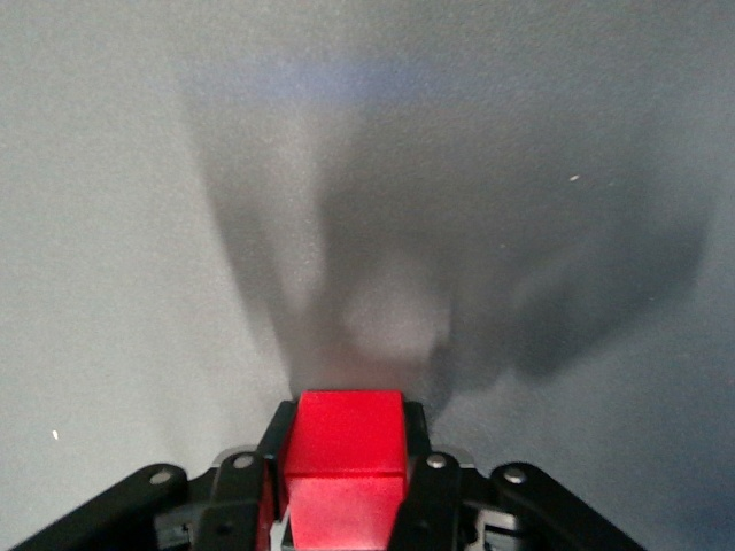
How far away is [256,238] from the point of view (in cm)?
13.2

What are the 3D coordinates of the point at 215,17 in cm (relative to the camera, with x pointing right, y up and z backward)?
(-3.8, 6.3, -10.7)

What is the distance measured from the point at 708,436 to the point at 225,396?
168 millimetres

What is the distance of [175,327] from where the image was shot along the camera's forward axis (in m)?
0.15

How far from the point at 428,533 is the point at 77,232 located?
13.1cm

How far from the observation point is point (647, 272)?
0.412ft

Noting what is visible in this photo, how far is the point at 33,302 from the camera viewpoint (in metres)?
0.15

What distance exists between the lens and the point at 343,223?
128mm

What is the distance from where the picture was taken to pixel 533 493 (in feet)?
0.33

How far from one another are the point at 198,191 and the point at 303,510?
9.6 cm

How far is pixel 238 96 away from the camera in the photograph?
115 millimetres

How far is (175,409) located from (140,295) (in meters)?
0.05

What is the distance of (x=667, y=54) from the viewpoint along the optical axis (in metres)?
0.10

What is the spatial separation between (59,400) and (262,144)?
134 mm

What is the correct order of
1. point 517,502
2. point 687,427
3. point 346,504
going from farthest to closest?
point 687,427 → point 346,504 → point 517,502

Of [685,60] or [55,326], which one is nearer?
[685,60]

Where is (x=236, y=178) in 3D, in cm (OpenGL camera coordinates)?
(-3.8, 2.8, -12.5)

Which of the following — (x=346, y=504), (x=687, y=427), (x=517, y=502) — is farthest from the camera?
(x=687, y=427)

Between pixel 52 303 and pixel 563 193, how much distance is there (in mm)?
166

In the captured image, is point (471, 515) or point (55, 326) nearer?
point (471, 515)

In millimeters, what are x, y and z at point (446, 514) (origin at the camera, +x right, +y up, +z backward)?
(15, -48, -89)

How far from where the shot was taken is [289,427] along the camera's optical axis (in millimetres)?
142

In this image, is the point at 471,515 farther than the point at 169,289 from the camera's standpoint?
No
